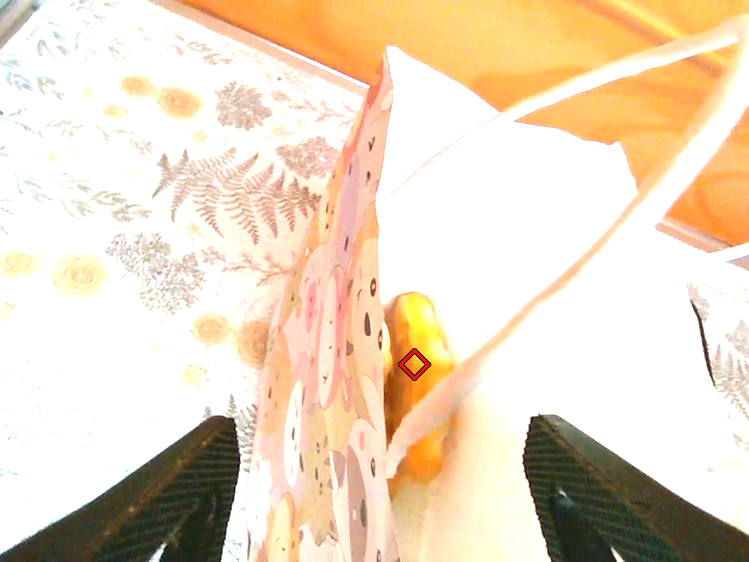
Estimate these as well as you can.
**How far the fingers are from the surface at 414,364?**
20.9 cm away.

